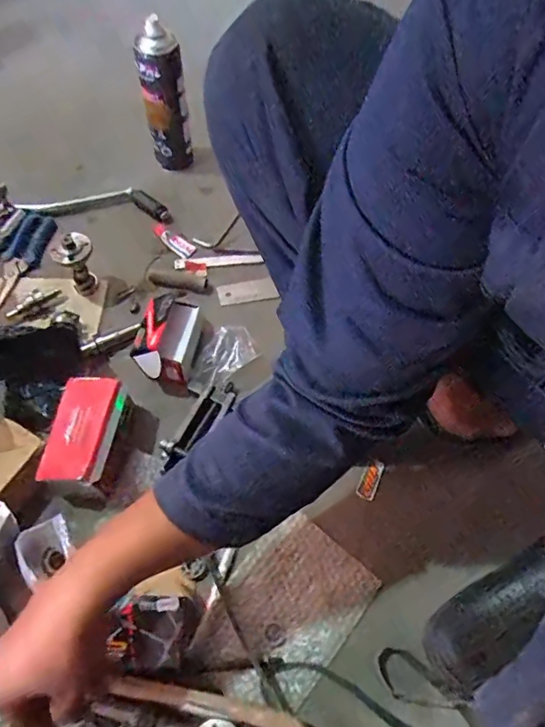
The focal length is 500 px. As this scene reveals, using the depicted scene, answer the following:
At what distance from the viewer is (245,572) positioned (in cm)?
54.0

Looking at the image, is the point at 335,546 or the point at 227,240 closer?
the point at 335,546

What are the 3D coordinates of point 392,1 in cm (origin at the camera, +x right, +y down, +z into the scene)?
(30.6, -92.5, 129.6)

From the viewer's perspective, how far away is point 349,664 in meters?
0.510

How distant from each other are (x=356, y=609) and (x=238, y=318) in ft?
1.295

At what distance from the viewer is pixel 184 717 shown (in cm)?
45.9

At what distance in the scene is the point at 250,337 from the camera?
0.663 m

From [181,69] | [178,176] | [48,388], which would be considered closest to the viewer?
[48,388]

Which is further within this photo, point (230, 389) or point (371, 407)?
point (230, 389)

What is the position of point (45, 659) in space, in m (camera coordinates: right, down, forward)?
(-0.159, 0.207, 0.346)

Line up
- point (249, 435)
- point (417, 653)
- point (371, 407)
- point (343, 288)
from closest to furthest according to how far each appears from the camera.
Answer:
point (343, 288) < point (371, 407) < point (249, 435) < point (417, 653)

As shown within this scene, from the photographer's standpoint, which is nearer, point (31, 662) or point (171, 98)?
point (31, 662)

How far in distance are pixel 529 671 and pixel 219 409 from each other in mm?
404

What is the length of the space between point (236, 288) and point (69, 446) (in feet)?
1.091

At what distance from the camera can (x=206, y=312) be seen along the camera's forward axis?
2.383ft

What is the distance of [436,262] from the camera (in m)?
0.273

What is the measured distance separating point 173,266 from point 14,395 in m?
0.291

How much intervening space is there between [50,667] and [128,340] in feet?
1.378

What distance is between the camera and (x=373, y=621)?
533mm

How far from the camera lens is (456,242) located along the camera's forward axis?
264mm

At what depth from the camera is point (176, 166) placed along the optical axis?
866 millimetres

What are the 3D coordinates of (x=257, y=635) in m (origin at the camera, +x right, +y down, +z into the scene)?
(-0.016, 0.283, 0.513)

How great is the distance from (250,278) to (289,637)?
484mm
